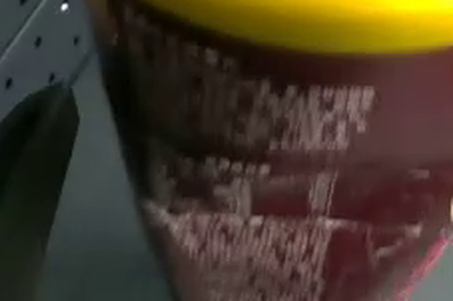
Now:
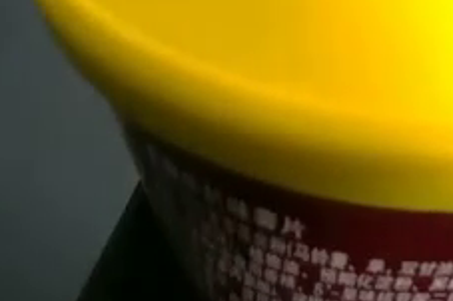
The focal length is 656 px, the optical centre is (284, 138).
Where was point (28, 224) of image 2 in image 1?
hidden
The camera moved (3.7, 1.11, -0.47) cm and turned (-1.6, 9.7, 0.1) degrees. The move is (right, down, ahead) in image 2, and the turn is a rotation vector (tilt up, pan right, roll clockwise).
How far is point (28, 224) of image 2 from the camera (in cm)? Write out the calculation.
Same point in image 1: hidden, so can't triangulate
Estimated depth ≈ 25.6 cm
